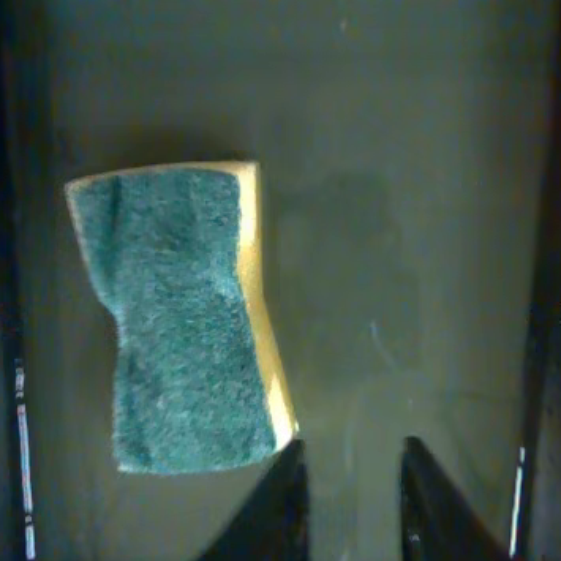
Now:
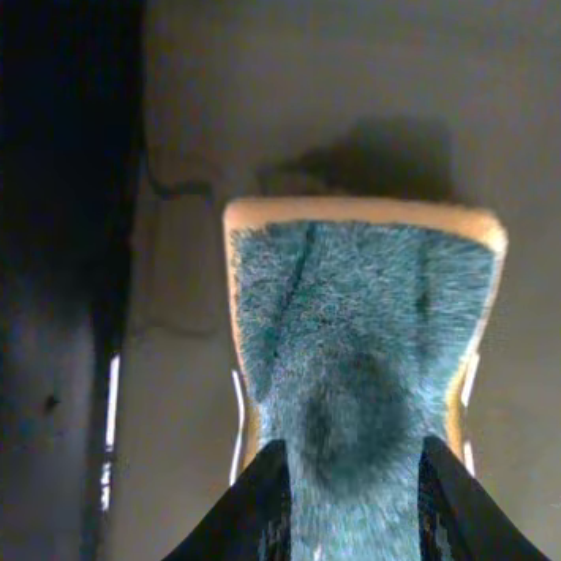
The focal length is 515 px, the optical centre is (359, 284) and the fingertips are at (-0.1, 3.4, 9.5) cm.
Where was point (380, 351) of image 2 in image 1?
[172, 250]
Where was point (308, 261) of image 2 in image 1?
[120, 201]
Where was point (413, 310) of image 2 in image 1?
[188, 220]
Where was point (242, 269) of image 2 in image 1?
[79, 212]
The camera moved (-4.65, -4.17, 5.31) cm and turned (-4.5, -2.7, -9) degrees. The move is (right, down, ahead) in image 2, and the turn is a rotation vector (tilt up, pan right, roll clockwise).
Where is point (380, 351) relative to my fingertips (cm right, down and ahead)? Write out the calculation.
Match in image 1: (172, 250)
Lens distortion: small
With the camera's turn undone = (172, 250) rotated by (4.5, 2.7, 9) degrees = (208, 183)
Disparity in x = 208 - 380 = -172 px
Pixels from centre = 208 - 359 = -151 px
Depth = (focal length · move right - pixels from centre · move ahead) / disparity = (515 · (-4.65) - (-151) · 5.31) / (-172) = (-2394.75 - (-801.81)) / (-172) = -1592.94 / (-172) = 9.3 cm
Right of the camera = (x - centre x) · depth / focal length = (380 - 359) · 9.3 / 515 = 0.4 cm
Down from the camera = (y - centre y) · depth / focal length = (351 - 284) · 9.3 / 515 = 1.2 cm
From the fingertips = (right, down, depth) - fingertips = (0.4, 1.2, 9.3) - (-0.1, 3.4, 9.5) = (0.5, -2.2, -0.2) cm
Would closing now pinch that exact spot? no
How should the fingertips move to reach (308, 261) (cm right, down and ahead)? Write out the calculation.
Match in image 1: (120, 201)
Lens distortion: small
With the camera's turn undone = (120, 201) rotated by (4.5, 2.7, 9) degrees = (164, 126)
Disparity in x = 164 - 308 = -144 px
Pixels from centre = 164 - 359 = -195 px
Depth = (focal length · move right - pixels from centre · move ahead) / disparity = (515 · (-4.65) - (-195) · 5.31) / (-144) = (-2394.75 - (-1035.45)) / (-144) = -1359.3 / (-144) = 9.4 cm
Right of the camera = (x - centre x) · depth / focal length = (308 - 359) · 9.4 / 515 = -0.9 cm
Down from the camera = (y - centre y) · depth / focal length = (261 - 284) · 9.4 / 515 = -0.4 cm
From the fingertips = (right, down, depth) - fingertips = (-0.9, -0.4, 9.4) - (-0.1, 3.4, 9.5) = (-0.8, -3.8, -0.1) cm
Would closing now pinch that exact spot? no
